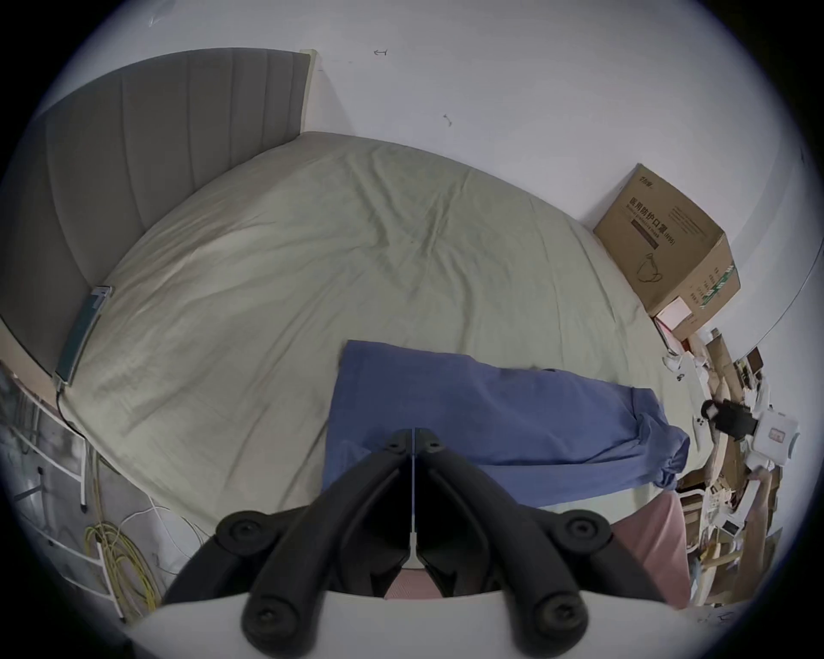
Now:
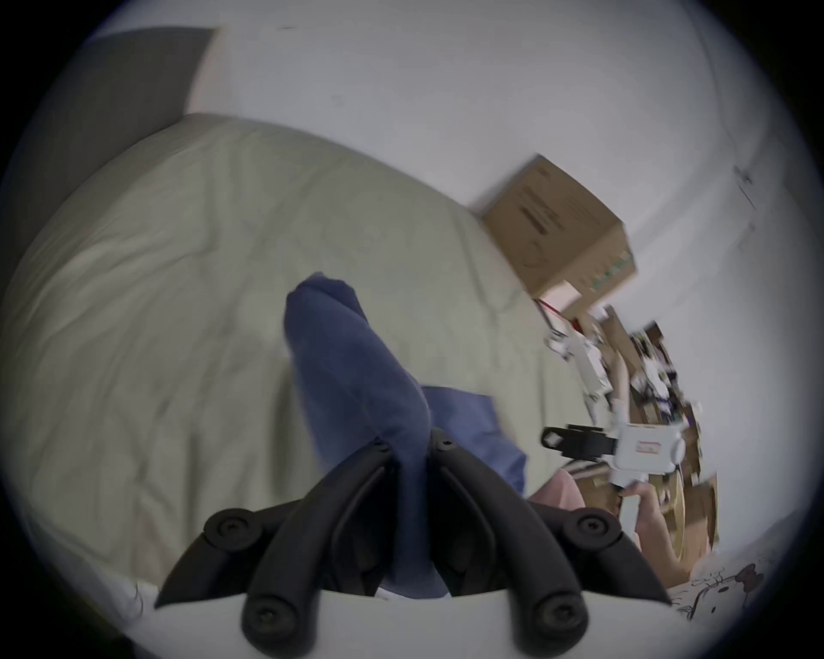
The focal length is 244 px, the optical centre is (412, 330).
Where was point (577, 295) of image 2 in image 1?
[688, 312]
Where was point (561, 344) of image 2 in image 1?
[675, 363]
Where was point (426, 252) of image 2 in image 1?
[560, 264]
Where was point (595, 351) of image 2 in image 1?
[704, 373]
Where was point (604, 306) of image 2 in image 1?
[710, 328]
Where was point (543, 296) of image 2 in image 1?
[659, 313]
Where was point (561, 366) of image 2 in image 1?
[676, 386]
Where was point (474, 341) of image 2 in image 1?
[610, 349]
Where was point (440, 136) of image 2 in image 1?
[549, 151]
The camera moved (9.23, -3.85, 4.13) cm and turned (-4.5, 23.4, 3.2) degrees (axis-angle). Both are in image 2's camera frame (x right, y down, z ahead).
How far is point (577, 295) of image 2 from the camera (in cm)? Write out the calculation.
Same point in image 1: (688, 312)
Lens distortion: too large to triangulate
Depth by eye ≈ 95.0 cm
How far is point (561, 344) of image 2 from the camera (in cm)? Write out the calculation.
Same point in image 1: (675, 363)
Lens distortion: too large to triangulate
Depth by eye ≈ 75.9 cm
